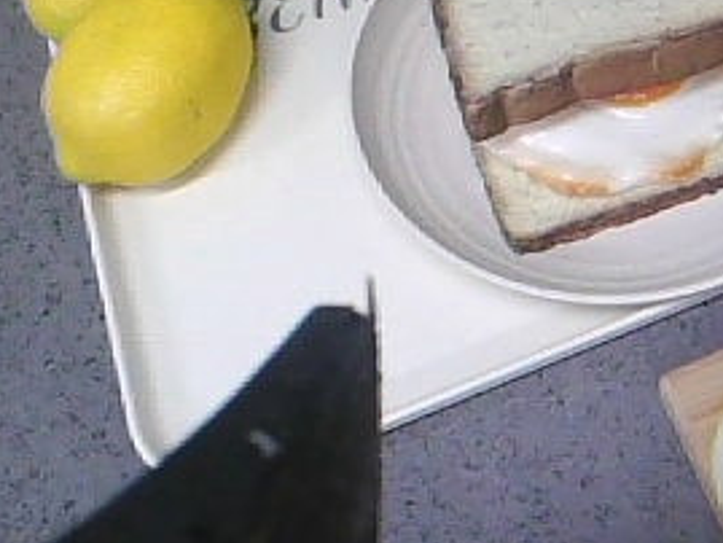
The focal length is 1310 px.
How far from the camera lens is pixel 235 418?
0.10 metres

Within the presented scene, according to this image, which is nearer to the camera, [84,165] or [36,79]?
[84,165]

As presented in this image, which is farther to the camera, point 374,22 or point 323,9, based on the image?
point 323,9

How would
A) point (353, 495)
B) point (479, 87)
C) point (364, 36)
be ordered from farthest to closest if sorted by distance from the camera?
point (364, 36) > point (479, 87) > point (353, 495)

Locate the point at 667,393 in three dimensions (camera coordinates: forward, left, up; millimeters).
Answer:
(423, -98, -40)

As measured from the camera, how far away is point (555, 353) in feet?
1.44

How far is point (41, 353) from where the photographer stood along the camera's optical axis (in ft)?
1.62

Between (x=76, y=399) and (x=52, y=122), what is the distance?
3.81 inches

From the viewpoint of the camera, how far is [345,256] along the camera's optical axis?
0.49m

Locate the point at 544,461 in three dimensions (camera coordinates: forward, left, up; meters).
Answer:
(0.437, -0.059, -0.061)

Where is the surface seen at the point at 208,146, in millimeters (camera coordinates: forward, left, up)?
(501, 57, 47)

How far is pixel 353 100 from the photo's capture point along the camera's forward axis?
1.600 ft

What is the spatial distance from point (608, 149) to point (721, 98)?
46mm

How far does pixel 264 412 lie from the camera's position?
3.85 inches

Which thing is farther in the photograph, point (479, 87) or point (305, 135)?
point (305, 135)

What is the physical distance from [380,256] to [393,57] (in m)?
0.08

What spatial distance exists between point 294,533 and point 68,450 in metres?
0.40

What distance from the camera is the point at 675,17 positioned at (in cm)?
43.5

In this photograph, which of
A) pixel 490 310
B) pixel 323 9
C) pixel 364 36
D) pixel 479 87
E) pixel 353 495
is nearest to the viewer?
pixel 353 495

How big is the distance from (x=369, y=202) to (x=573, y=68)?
10.0 cm

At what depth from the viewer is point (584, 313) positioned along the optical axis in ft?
1.49

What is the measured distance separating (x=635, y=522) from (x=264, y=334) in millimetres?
143

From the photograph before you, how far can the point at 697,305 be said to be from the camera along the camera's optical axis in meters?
0.45
